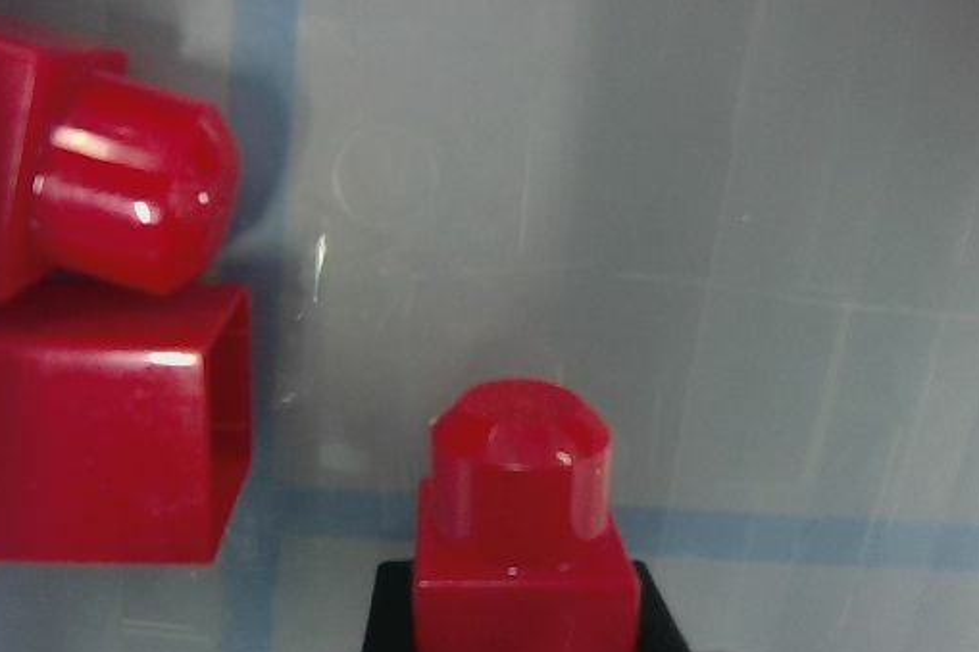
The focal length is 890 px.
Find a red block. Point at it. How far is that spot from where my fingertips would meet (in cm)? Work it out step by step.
Where the fingertips would meet: at (510, 615), depth ≈ 16.0 cm
Red block: at (527, 591), depth ≈ 12.2 cm
Forward = object depth - fingertip depth = 12.2 - 16.0 = -3.8 cm
Right of the fingertips ≈ -0.1 cm
Down from the fingertips ≈ -1.7 cm
Total distance = √(forward² + right² + down²) = √((-3.8)² + (-0.1)² + (-1.7)²) = 4.2 cm
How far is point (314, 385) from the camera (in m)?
0.152
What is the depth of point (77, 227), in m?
0.110
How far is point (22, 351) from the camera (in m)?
0.109
